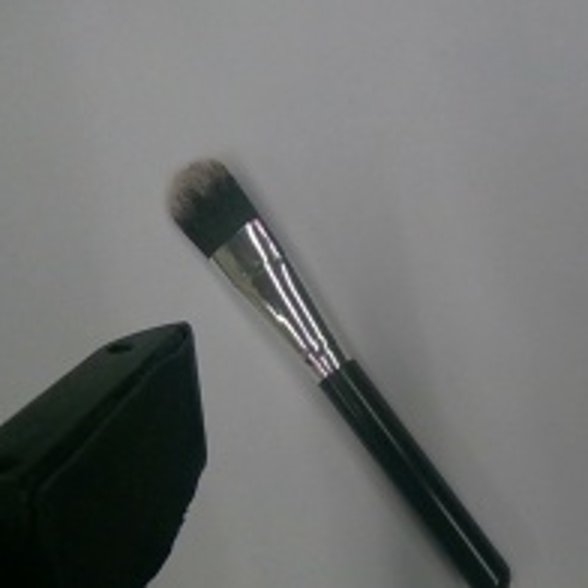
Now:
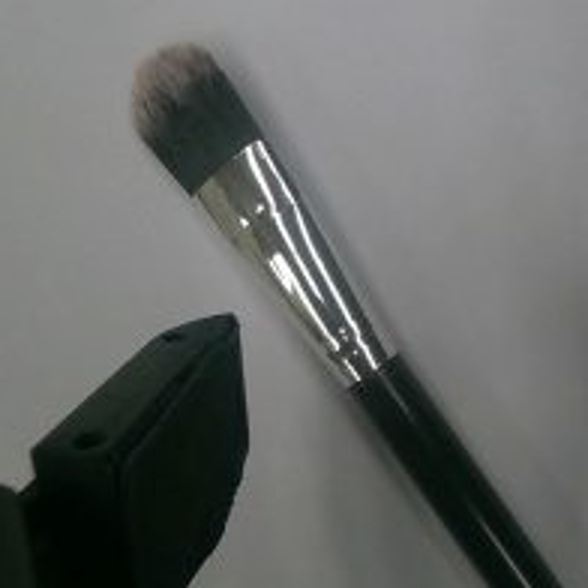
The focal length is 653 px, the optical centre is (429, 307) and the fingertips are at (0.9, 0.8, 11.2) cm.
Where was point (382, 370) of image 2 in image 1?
[343, 369]
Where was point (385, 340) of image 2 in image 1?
[344, 349]
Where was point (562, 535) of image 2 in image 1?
[483, 493]
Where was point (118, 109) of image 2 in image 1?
[159, 202]
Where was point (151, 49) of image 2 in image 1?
[184, 163]
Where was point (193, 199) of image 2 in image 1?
[209, 260]
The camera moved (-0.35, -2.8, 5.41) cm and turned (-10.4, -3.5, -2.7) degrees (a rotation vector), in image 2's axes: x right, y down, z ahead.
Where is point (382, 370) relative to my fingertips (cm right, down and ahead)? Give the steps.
Match in image 1: (343, 369)
Lens distortion: small
Without the rotation = (343, 369) rotated by (10.4, 3.5, 2.7) degrees = (383, 247)
Disparity in y = 247 − 370 = -123 px
Pixels from centre = 247 − 307 = -60 px
Depth = (focal length × move down − pixels from centre × move ahead) ÷ disparity = (653 × (-2.8) − (-60) × 5.41) ÷ (-123) = (-1828.4 − (-324.6)) ÷ (-123) = -1503.8 ÷ (-123) = 12.2 cm
Right of the camera = (x − centre x) × depth ÷ focal length = (382 − 429) × 12.2 ÷ 653 = -0.9 cm
Down from the camera = (y − centre y) × depth ÷ focal length = (370 − 307) × 12.2 ÷ 653 = 1.2 cm
Offset = (right, down, depth) − fingertips = (-0.9, 1.2, 12.2) − (0.9, 0.8, 11.2) = (-1.8, 0.4, 1.0) cm
Between the fingers? maybe
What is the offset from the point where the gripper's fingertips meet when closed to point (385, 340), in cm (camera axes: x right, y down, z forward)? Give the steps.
Match in image 1: (344, 349)
Lens distortion: small
Without the rotation = (344, 349) rotated by (10.4, 3.5, 2.7) degrees = (385, 227)
Disparity in y = 227 − 340 = -113 px
Pixels from centre = 227 − 307 = -80 px
Depth = (focal length × move down − pixels from centre × move ahead) ÷ disparity = (653 × (-2.8) − (-80) × 5.41) ÷ (-113) = (-1828.4 − (-432.8)) ÷ (-113) = -1395.6 ÷ (-113) = 12.4 cm
Right of the camera = (x − centre x) × depth ÷ focal length = (385 − 429) × 12.4 ÷ 653 = -0.8 cm
Down from the camera = (y − centre y) × depth ÷ focal length = (340 − 307) × 12.4 ÷ 653 = 0.6 cm
Offset = (right, down, depth) − fingertips = (-0.8, 0.6, 12.4) − (0.9, 0.8, 11.2) = (-1.7, -0.2, 1.2) cm
Between the fingers? maybe
